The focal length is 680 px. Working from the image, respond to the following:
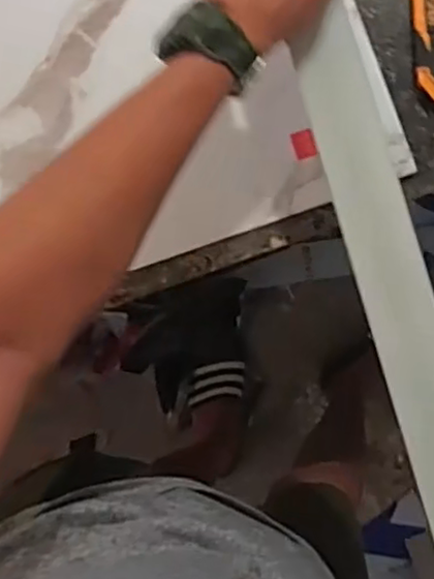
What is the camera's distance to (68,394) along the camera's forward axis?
146.2 centimetres

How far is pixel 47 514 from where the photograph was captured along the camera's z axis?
0.57 meters

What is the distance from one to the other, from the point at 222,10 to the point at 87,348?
111.1 cm

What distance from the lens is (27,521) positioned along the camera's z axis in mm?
576

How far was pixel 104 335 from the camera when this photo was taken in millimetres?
1452

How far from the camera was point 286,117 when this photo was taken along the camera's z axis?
0.57m

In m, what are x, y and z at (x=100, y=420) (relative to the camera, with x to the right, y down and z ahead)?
(-0.214, 0.238, 1.431)

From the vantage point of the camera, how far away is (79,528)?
56.7 cm

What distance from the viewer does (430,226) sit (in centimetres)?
134.1

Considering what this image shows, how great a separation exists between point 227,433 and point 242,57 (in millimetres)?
1084

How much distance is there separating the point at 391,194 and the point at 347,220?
0.121 ft

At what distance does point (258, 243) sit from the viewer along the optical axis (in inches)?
22.98

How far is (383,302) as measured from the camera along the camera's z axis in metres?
0.48

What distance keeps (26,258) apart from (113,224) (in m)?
0.05

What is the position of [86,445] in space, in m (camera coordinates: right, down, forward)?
(-0.129, 0.152, 0.773)

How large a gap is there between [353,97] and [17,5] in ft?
1.05

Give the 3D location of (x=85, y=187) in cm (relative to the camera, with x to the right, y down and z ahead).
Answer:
(-7.0, -5.6, 37.5)

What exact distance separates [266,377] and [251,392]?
0.132ft
